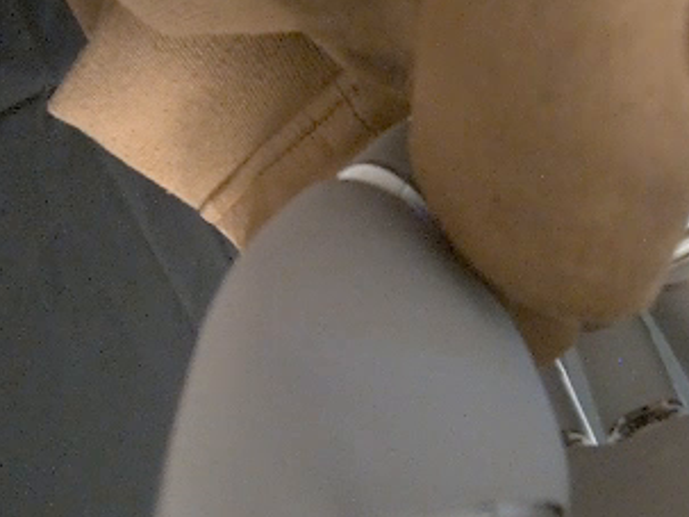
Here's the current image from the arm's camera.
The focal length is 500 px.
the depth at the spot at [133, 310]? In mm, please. The spot at [133, 310] appears at a camera distance of 733 millimetres.
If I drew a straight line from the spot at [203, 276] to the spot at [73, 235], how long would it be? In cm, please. Going straight from the spot at [203, 276] to the spot at [73, 235] covers 16.6 centimetres.
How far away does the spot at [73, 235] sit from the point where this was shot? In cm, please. The spot at [73, 235] has a depth from the camera of 72.4 centimetres.
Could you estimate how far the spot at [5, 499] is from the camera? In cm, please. From the viewpoint of this photo, the spot at [5, 499] is 82.8 centimetres away.
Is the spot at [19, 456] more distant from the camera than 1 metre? No
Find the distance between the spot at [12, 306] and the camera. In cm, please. From the viewpoint of this photo, the spot at [12, 306] is 75.8 centimetres away.
